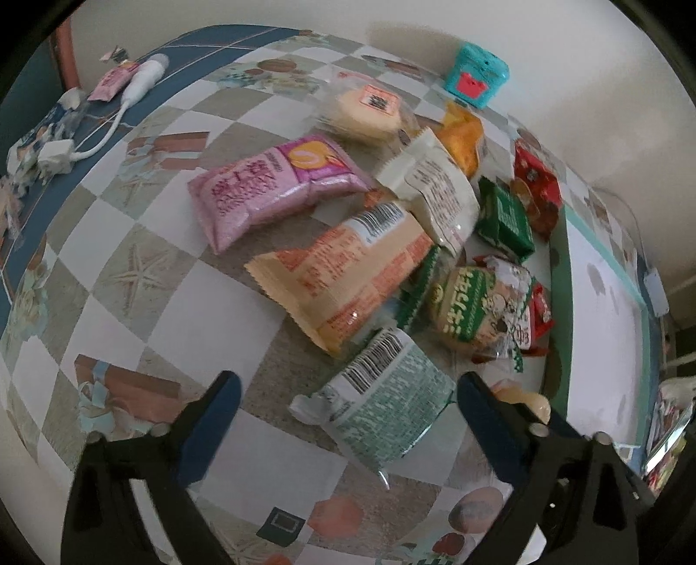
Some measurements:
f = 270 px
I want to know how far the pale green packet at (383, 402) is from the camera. 0.114 m.
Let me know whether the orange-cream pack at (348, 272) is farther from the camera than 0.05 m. Yes.
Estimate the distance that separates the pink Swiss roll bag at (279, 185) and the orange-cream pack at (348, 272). 0.061 m.
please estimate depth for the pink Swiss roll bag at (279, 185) 0.131 m.
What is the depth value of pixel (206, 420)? 0.073 m.
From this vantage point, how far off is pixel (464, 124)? 0.173 m.
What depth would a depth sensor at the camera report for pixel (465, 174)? 0.179 m.
